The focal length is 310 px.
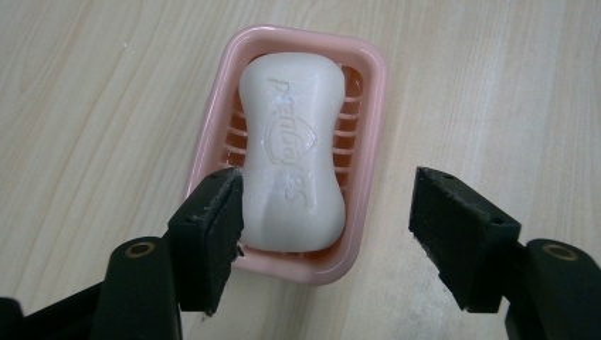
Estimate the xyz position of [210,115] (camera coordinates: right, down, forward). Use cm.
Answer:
(-4.4, -2.7, 15.2)

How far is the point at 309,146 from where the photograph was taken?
13.0cm

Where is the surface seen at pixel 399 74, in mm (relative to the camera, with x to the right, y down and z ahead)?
(60, -57, 184)

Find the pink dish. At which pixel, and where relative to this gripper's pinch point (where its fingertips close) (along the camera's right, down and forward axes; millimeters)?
[370, 85], offset (25, -48, 39)

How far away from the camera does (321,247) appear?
5.19 inches

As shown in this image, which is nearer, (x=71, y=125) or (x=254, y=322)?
(x=254, y=322)

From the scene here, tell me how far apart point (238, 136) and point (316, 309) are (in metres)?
0.10

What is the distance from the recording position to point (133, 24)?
200mm

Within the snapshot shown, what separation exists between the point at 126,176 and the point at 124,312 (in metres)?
0.15

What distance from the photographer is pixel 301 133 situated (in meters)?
0.13

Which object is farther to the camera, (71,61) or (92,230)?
(71,61)

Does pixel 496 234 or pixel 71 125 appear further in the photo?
pixel 71 125

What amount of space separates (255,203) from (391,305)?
3.67 inches

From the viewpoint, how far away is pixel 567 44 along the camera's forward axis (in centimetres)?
18.3

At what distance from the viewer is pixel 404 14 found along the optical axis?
0.629ft

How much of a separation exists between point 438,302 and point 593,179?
4.31 inches

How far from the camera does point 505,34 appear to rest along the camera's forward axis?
0.19m

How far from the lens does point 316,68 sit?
0.14 metres
